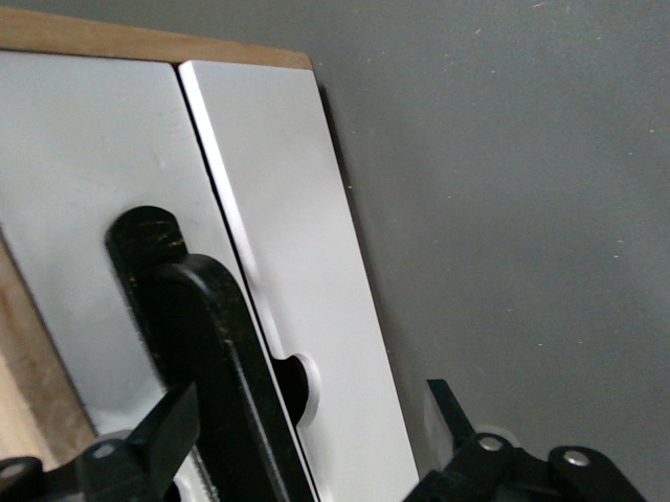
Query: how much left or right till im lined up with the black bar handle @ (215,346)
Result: 0.035 metres left or so.
